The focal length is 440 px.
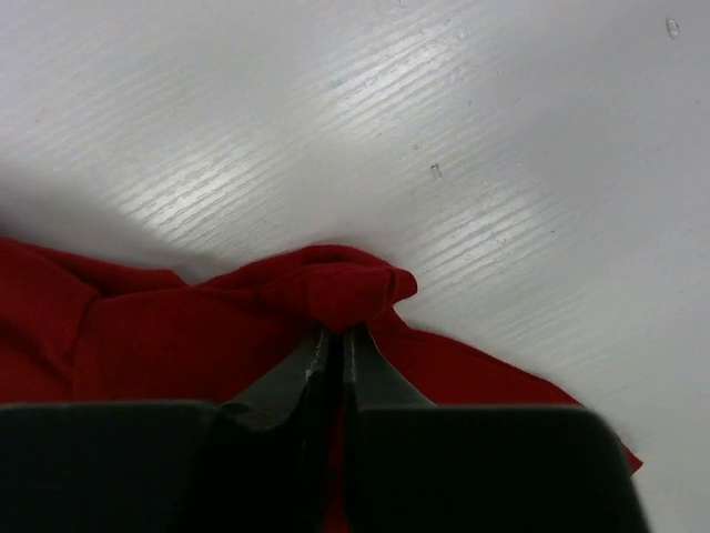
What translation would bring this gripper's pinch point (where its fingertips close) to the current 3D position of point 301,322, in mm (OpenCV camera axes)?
(-14, -1, 4)

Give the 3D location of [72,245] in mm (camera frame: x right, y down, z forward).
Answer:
(-100, -8, 153)

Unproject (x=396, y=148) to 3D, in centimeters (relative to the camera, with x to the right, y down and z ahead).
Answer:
(1.3, -4.2, 15.0)

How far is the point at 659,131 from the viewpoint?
0.15m

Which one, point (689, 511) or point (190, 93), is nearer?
point (190, 93)

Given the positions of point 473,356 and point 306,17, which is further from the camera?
point 473,356

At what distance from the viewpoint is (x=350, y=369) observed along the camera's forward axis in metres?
0.10

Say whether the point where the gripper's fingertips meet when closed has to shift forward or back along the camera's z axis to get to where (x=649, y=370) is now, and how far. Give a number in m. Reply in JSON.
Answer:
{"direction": "forward", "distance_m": 0.027}

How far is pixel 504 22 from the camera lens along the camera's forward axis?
0.14 metres

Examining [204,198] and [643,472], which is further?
[643,472]

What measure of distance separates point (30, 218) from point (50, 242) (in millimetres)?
10

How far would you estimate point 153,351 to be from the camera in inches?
5.83

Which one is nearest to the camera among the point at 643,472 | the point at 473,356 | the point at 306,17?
the point at 306,17

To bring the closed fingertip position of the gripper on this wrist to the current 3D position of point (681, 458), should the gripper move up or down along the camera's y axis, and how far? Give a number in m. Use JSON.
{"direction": "down", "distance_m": 0.063}

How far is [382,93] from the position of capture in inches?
5.74

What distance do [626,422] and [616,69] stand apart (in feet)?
0.46

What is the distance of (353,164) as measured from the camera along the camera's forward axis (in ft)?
0.49

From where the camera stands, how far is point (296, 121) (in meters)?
0.15

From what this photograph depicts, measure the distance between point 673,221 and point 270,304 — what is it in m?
0.15

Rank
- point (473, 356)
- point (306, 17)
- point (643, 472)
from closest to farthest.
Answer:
point (306, 17), point (473, 356), point (643, 472)

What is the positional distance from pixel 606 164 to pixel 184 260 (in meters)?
0.15

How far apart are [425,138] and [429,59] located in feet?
0.08

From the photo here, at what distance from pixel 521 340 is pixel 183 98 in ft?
0.49

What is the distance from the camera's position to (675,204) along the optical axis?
6.28 inches

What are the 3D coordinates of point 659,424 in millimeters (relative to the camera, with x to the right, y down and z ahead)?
(128, 66, 183)

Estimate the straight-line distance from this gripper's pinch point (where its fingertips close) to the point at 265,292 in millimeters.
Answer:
29

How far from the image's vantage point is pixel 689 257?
0.17 m
